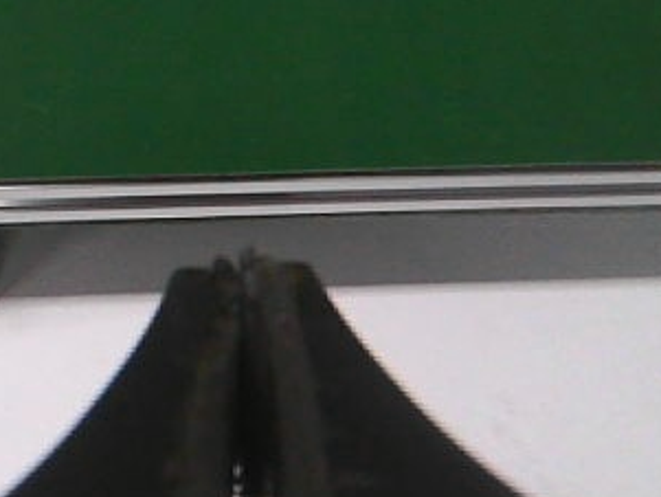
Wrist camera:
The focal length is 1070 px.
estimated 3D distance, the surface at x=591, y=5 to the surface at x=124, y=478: 344 mm
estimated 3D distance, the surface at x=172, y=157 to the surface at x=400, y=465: 258 mm
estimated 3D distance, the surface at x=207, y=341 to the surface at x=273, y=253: 300 mm
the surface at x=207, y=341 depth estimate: 101 mm
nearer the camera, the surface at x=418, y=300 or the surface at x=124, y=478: the surface at x=124, y=478
